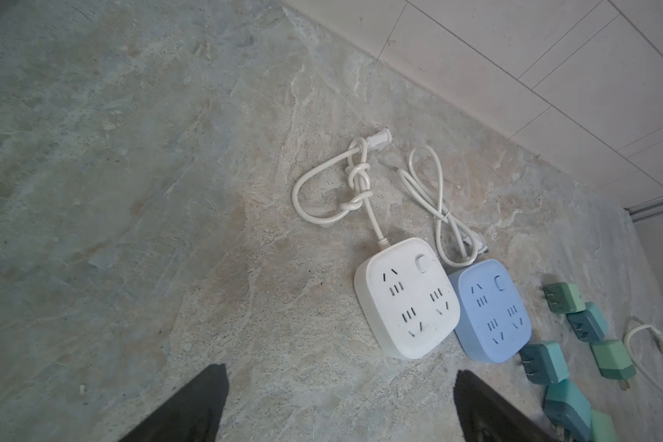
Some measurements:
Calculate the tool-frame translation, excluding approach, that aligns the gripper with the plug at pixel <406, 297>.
2.6 inches right, then 2.7 inches down
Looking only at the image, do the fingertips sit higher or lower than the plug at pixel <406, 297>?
lower
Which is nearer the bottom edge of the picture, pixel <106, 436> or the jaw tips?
pixel <106, 436>
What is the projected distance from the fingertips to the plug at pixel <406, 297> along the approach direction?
4.9 inches
